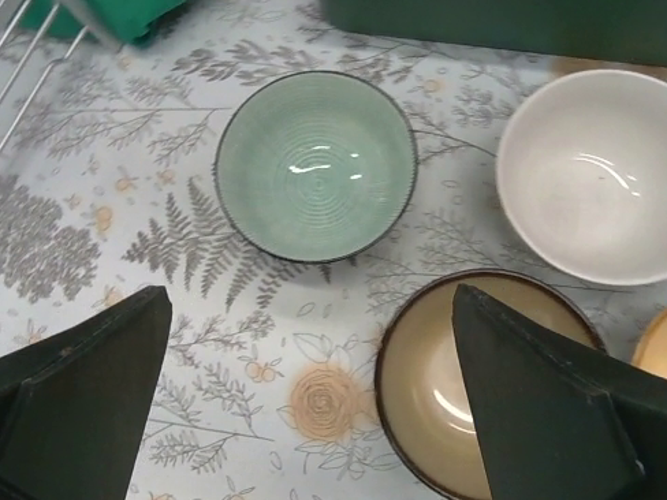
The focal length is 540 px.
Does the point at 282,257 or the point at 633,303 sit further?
the point at 633,303

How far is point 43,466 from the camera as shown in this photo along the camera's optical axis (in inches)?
3.20

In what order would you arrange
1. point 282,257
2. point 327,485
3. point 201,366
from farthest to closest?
point 201,366 > point 327,485 > point 282,257

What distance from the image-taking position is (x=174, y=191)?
1.183 feet

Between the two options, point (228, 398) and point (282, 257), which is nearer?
point (282, 257)

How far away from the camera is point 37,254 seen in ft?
1.186

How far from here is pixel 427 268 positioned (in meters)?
0.333

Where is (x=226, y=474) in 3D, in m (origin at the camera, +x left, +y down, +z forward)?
(0.064, 0.134, 0.321)

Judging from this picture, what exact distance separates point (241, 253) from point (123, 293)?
83 mm

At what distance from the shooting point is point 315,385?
326 millimetres

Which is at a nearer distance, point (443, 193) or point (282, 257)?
point (282, 257)

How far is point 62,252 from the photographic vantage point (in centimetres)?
36.0

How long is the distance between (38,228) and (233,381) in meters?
0.176

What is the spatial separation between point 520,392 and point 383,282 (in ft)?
0.761

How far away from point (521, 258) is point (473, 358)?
21.3 cm

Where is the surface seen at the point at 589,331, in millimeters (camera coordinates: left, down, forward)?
(-123, 39, 262)

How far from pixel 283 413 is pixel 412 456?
0.094m

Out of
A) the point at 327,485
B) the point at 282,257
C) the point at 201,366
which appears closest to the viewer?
the point at 282,257

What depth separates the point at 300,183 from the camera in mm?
337

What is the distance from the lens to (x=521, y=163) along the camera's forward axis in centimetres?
31.1

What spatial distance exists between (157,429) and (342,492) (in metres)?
0.118

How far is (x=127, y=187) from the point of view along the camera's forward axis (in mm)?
365

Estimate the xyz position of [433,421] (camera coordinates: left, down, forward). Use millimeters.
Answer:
(-54, 93, 296)
